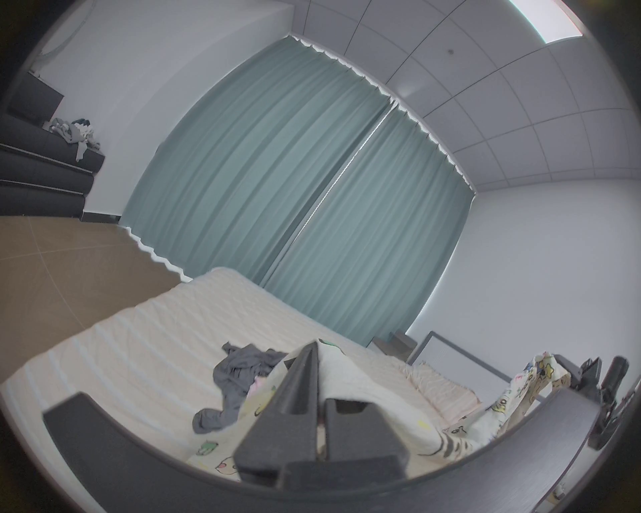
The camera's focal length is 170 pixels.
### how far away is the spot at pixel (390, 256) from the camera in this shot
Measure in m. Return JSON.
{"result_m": 1.69}

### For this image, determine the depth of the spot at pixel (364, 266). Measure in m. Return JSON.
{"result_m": 1.64}

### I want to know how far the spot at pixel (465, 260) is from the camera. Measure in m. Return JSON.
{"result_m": 1.65}

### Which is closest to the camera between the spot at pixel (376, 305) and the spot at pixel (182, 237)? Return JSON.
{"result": "spot at pixel (182, 237)"}

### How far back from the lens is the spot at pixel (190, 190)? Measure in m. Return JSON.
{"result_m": 1.25}

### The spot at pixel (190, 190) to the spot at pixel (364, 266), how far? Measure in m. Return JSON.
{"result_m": 1.76}

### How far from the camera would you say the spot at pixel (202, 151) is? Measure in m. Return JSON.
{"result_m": 1.22}

